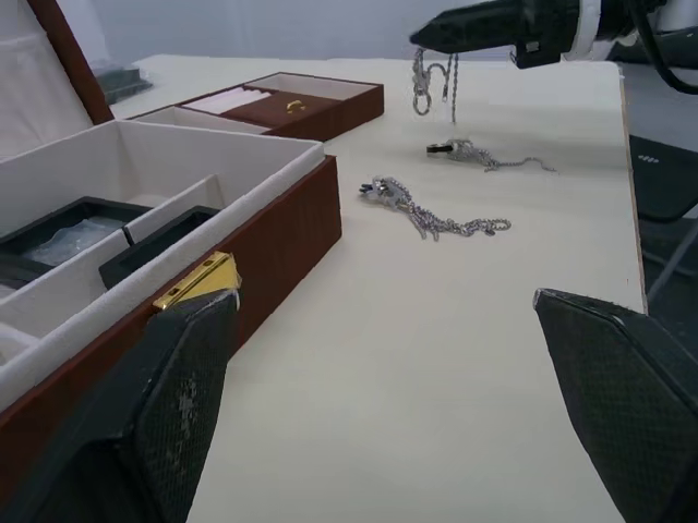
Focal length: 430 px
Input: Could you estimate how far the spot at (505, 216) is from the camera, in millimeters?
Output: 265 millimeters
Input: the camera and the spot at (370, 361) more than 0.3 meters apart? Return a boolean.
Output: False
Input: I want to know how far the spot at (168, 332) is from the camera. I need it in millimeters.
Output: 72 millimeters
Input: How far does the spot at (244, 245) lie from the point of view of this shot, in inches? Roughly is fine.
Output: 7 inches
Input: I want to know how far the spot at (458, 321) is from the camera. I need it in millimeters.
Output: 191 millimeters
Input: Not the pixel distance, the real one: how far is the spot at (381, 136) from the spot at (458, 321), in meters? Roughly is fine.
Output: 0.25 meters
